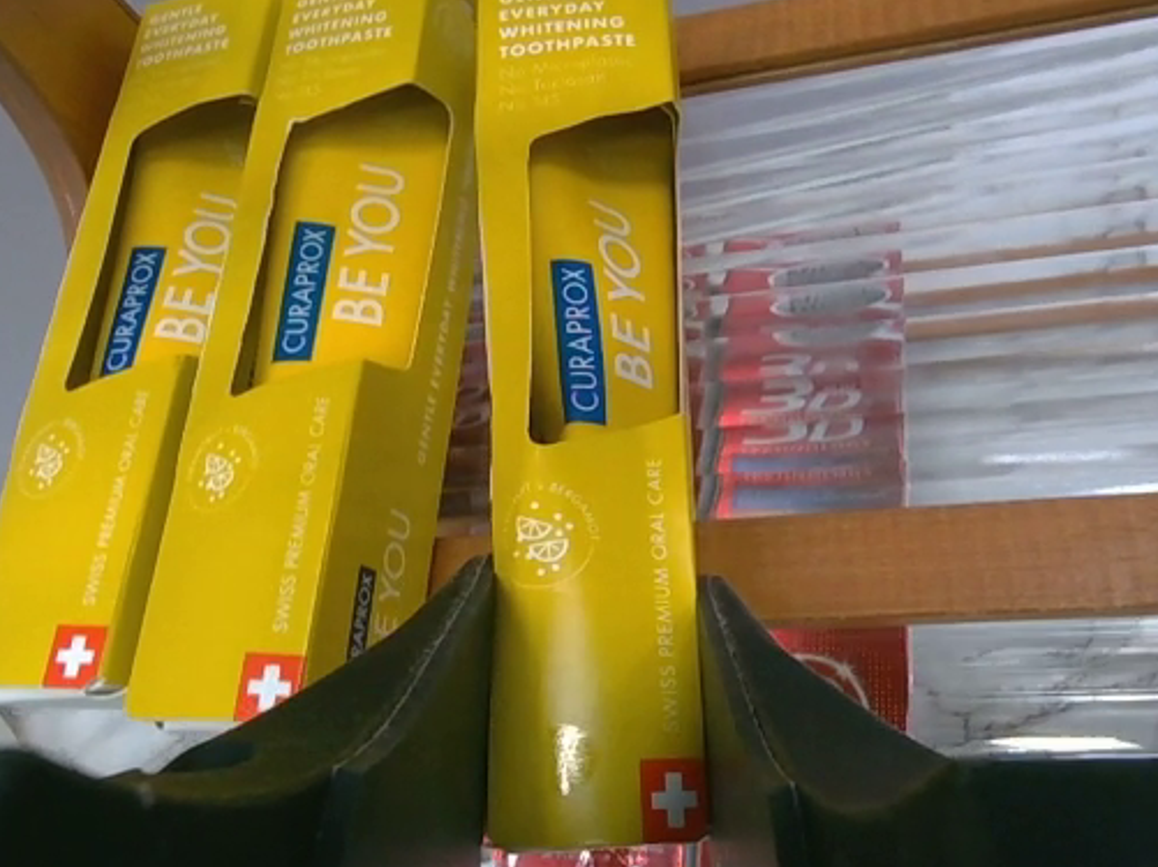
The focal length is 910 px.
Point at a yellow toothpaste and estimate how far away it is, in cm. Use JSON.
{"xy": [354, 218], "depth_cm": 18.2}
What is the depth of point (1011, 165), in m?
0.352
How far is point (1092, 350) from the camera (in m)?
0.322
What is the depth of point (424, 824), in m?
0.074
